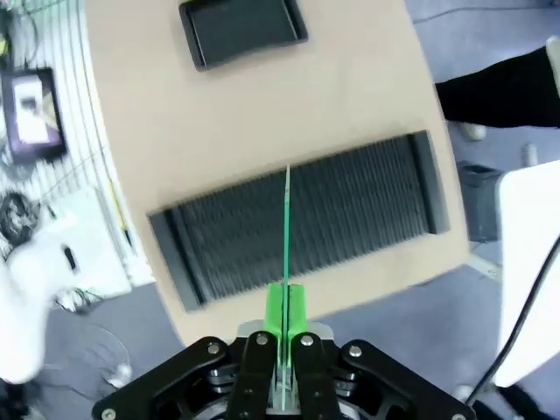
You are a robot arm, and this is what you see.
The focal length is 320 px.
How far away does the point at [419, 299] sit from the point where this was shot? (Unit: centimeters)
Approx. 156 cm

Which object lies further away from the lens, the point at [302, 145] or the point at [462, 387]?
The point at [462, 387]

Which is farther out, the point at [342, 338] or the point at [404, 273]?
The point at [342, 338]

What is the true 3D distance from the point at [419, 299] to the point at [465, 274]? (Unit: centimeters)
Approx. 32 cm

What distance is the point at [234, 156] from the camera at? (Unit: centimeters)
Approx. 51 cm

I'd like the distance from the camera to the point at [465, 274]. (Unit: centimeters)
Approx. 155 cm

